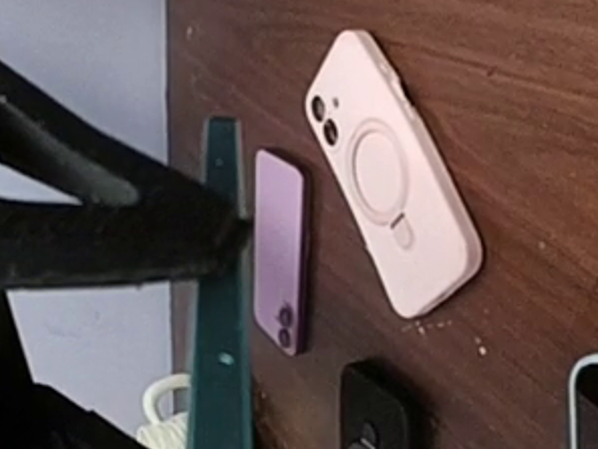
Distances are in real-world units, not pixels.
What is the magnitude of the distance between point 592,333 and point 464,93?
0.404 ft

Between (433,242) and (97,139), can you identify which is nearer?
(97,139)

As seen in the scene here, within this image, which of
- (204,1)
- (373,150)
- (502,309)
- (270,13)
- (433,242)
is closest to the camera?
(502,309)

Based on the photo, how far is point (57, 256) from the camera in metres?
0.090

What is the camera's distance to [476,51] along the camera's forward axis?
0.300 metres

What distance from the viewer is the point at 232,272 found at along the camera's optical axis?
98mm

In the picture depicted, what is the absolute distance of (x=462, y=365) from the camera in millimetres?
340

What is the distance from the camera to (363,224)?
1.256ft

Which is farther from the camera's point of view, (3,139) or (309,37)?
(309,37)

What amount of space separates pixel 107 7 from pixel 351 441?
1.672ft

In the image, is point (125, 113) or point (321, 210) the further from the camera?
point (125, 113)

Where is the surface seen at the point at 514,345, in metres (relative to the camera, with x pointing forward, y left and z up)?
(0.303, -0.101, -0.054)

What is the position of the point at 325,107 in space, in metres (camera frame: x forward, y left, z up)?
(0.407, -0.016, 0.071)

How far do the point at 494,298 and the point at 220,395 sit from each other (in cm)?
25.7

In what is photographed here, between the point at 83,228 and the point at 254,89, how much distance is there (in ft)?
1.390

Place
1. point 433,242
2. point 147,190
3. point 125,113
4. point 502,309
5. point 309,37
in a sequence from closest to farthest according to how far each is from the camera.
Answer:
point 147,190 → point 502,309 → point 433,242 → point 309,37 → point 125,113

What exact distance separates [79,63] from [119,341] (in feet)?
1.225

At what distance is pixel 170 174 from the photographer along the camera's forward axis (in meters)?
0.109

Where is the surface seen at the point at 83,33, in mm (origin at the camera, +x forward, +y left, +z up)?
(679, 223, 208)

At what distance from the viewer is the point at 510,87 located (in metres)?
0.284

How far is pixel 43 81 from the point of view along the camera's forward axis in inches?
26.80

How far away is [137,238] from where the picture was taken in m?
0.095

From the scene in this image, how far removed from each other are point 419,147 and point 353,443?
0.661 feet
